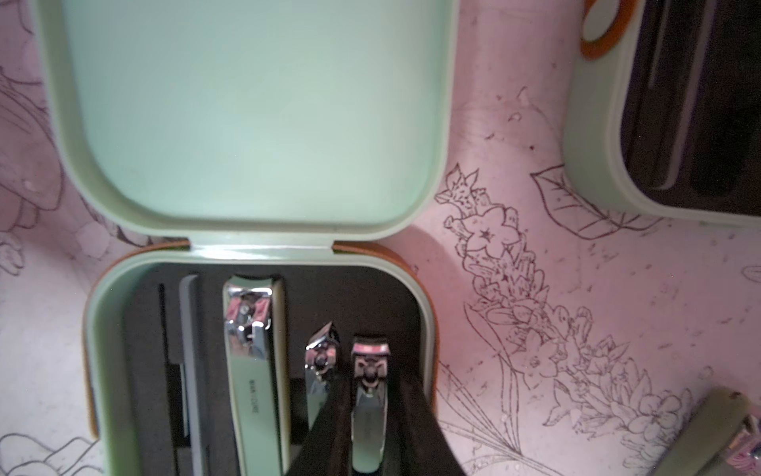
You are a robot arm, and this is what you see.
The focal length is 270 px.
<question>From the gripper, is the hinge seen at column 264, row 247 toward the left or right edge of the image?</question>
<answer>left</answer>
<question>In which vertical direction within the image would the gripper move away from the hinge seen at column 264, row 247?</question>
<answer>down</answer>
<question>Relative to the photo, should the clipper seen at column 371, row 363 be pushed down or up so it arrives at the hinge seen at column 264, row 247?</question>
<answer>up</answer>
